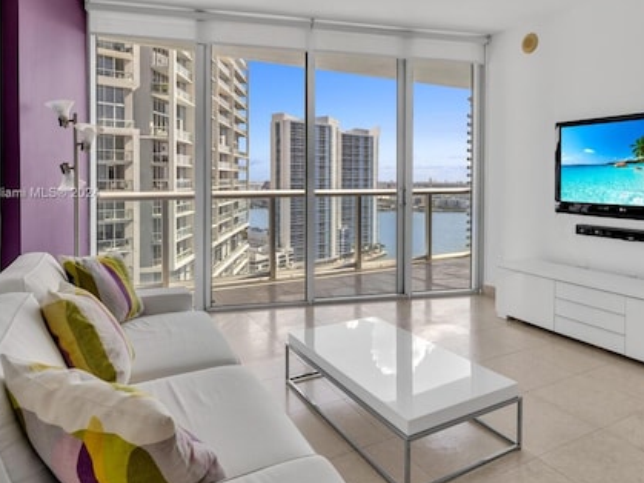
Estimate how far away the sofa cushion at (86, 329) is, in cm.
169.5
